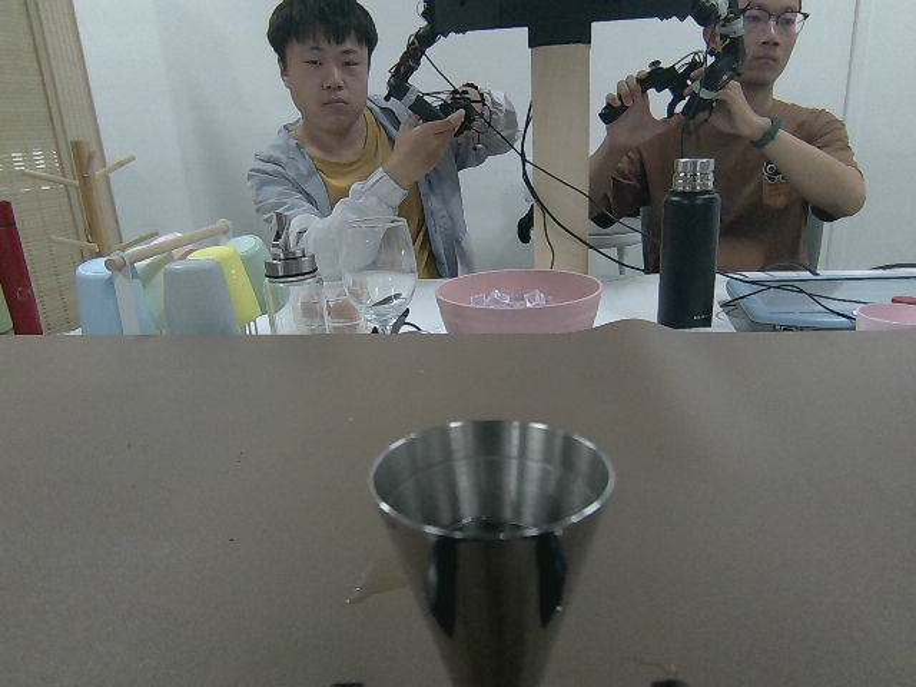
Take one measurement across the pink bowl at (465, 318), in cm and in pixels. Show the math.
Actual size ≈ 17.8 cm
Opposite edges: (437, 301), (598, 301)
Size in the image = 598 - 437 = 161 px
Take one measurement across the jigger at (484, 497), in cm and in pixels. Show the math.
Actual size ≈ 4.8 cm
Opposite edges: (433, 634), (513, 421)
Size in the image = sqrt((513 - 433)^2 + (634 - 421)^2) = 228 px
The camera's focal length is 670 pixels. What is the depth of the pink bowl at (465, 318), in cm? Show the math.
Depth = focal length * actual size / size in the image = 670 * 17.8 / 161 = 74.1 cm
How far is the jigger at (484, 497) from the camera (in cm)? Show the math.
Depth = focal length * actual size / size in the image = 670 * 4.8 / 228 = 14.1 cm
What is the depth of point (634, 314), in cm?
100.5
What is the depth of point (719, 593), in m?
0.26
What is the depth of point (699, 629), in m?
0.24
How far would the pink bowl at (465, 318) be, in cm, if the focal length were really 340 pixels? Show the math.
Depth = focal length * actual size / size in the image = 340 * 17.8 / 161 = 37.6 cm
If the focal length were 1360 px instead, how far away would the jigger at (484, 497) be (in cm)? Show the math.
Depth = focal length * actual size / size in the image = 1360 * 4.8 / 228 = 28.6 cm
